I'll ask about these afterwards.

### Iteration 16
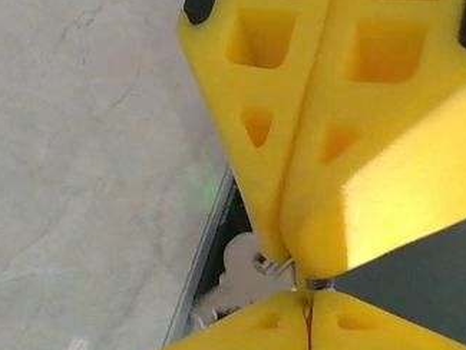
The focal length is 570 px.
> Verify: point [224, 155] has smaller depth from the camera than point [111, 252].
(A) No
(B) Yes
(A) No

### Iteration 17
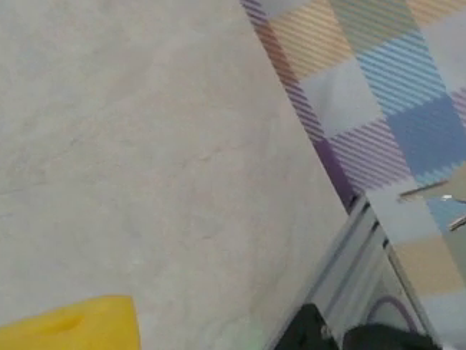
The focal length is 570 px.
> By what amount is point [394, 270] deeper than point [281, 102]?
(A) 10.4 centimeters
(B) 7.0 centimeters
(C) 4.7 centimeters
(A) 10.4 centimeters

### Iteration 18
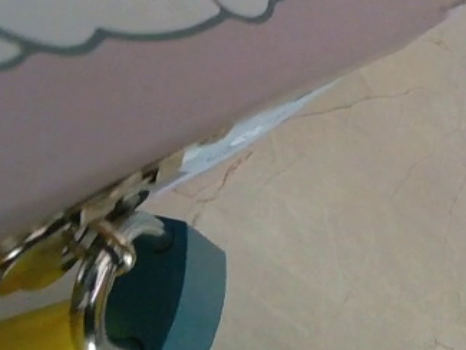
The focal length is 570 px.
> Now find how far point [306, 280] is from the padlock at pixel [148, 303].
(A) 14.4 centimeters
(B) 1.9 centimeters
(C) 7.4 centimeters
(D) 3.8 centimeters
(C) 7.4 centimeters
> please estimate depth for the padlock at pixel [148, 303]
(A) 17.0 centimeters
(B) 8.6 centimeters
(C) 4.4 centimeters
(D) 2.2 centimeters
(B) 8.6 centimeters
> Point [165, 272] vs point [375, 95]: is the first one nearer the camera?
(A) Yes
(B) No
(A) Yes
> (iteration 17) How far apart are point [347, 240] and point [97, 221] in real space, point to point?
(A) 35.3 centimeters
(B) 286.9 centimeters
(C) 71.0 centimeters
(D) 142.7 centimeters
(A) 35.3 centimeters
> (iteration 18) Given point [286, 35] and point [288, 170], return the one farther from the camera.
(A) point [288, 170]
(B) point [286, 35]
(A) point [288, 170]

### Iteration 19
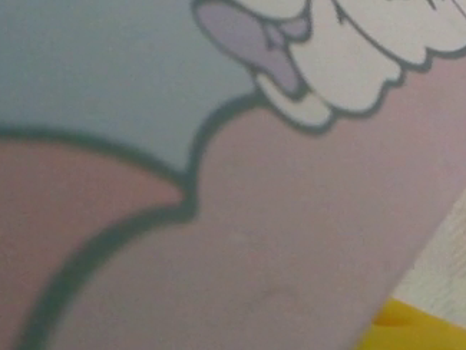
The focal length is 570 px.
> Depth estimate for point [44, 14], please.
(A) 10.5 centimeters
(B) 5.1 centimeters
(B) 5.1 centimeters
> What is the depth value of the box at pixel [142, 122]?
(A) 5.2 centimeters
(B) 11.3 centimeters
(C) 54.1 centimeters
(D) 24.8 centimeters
(A) 5.2 centimeters
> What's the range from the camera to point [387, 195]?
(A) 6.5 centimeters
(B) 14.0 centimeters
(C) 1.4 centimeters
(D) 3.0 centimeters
(A) 6.5 centimeters

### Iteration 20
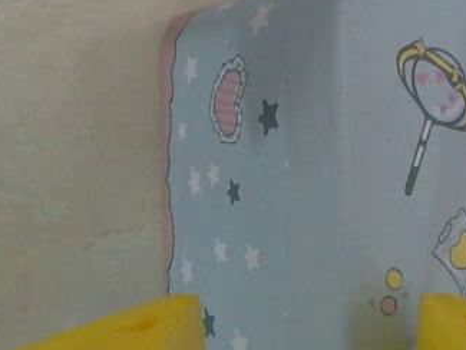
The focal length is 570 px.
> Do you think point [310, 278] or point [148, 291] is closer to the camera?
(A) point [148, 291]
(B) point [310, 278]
(B) point [310, 278]
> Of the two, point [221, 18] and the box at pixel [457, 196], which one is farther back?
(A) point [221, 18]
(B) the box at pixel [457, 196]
(A) point [221, 18]
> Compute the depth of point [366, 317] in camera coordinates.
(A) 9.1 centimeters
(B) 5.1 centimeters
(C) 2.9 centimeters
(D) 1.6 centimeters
(A) 9.1 centimeters
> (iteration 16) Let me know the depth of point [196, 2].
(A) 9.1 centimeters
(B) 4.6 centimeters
(A) 9.1 centimeters

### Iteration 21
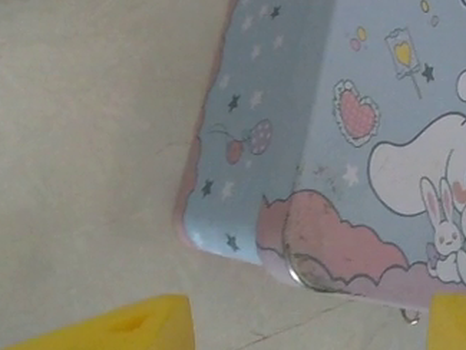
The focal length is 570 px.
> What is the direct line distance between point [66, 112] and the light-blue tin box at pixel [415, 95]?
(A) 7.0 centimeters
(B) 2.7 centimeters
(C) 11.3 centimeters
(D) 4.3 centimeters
(C) 11.3 centimeters
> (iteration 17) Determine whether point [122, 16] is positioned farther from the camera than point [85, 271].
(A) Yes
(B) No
(A) Yes
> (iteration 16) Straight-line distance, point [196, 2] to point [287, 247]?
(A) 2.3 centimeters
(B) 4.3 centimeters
(B) 4.3 centimeters
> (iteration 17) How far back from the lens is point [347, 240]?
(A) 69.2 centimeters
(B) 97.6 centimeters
(A) 69.2 centimeters
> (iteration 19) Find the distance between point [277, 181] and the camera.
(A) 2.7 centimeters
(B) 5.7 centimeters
(B) 5.7 centimeters
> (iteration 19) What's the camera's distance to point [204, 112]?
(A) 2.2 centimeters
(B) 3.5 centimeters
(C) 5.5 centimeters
(C) 5.5 centimeters
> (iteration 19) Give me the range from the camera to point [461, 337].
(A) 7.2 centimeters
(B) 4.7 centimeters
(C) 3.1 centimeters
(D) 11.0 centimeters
(A) 7.2 centimeters
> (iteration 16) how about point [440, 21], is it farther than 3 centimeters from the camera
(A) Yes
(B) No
(A) Yes
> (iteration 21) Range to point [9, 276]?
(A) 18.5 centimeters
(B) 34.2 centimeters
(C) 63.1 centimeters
(A) 18.5 centimeters
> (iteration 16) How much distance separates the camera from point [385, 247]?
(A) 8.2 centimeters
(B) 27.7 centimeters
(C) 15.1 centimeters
(A) 8.2 centimeters
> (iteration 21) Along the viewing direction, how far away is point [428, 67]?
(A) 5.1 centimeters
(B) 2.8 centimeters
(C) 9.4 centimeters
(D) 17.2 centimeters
(D) 17.2 centimeters
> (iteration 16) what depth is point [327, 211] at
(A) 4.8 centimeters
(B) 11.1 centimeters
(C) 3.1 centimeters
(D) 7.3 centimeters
(D) 7.3 centimeters
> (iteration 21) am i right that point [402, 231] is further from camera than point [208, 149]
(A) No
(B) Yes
(A) No
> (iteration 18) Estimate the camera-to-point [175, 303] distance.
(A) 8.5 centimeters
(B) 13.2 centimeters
(A) 8.5 centimeters
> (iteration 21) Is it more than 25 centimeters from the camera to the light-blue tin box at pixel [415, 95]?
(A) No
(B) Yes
(A) No
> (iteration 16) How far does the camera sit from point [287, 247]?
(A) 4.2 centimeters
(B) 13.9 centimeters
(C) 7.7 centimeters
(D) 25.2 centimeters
(C) 7.7 centimeters
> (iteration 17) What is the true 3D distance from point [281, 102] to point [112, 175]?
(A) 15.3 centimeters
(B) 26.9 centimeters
(B) 26.9 centimeters
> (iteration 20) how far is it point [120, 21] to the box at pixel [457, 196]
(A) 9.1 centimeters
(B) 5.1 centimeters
(A) 9.1 centimeters
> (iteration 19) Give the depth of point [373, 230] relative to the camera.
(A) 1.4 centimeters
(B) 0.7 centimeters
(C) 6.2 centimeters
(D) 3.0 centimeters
(C) 6.2 centimeters
